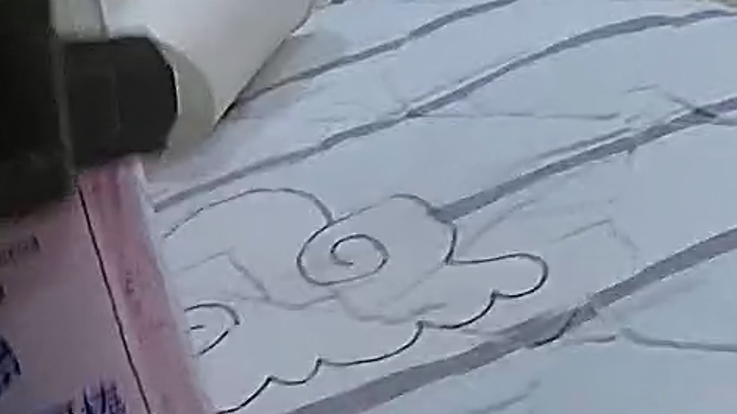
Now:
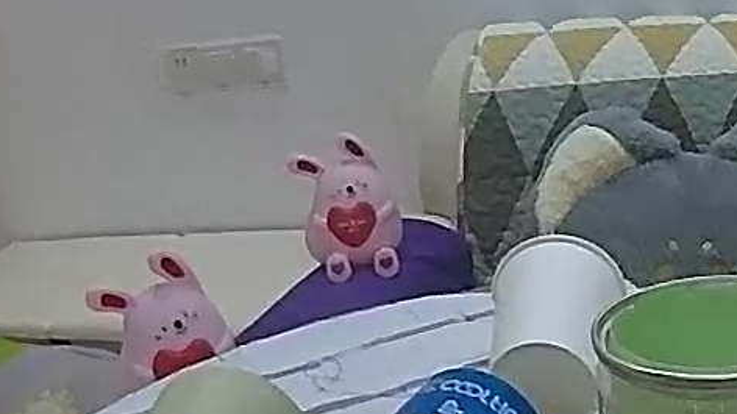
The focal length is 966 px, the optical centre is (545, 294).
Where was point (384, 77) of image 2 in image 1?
out of view
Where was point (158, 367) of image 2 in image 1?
out of view
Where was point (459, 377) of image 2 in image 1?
out of view
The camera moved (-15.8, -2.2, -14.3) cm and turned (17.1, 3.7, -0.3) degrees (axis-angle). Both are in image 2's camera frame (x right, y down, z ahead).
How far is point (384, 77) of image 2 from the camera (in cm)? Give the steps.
In image 1: out of view, so can't triangulate
Estimated depth ≈ 144.7 cm
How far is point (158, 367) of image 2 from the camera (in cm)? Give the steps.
In image 1: out of view, so can't triangulate
Estimated depth ≈ 76.1 cm
